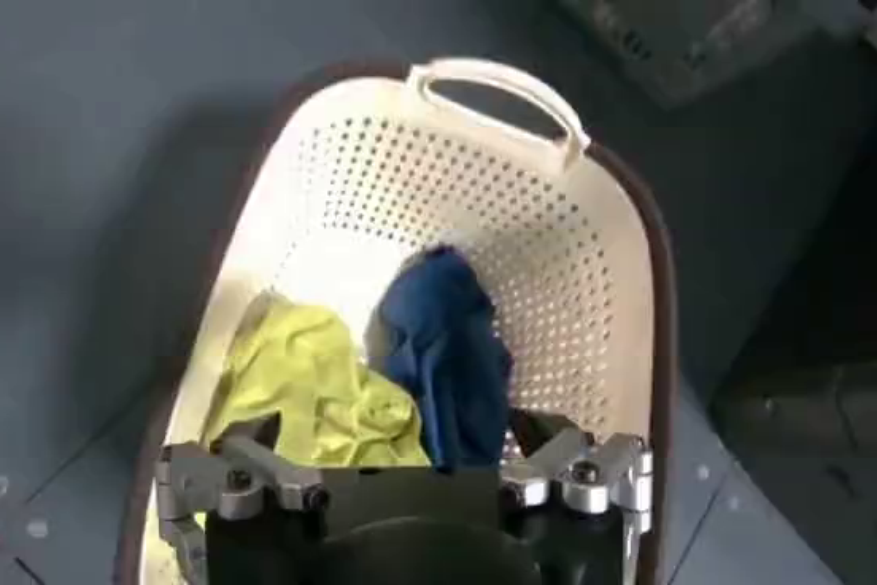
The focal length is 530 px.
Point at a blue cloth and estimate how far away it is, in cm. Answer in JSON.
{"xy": [445, 350], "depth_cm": 50.2}
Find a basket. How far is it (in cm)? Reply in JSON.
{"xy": [582, 285], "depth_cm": 44.5}
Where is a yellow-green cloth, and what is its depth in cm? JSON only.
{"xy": [305, 382], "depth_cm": 42.6}
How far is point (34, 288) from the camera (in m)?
0.458
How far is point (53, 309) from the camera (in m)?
0.458
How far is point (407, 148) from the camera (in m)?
0.442
